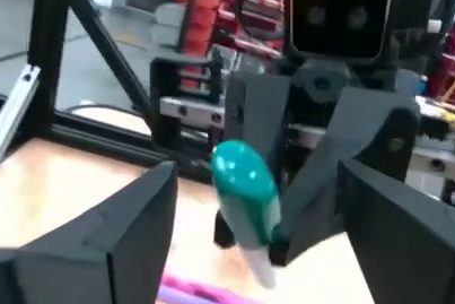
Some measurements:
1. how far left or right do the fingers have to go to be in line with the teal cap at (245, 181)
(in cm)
left 0.4 centimeters
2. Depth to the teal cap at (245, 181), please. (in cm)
9.0 centimeters
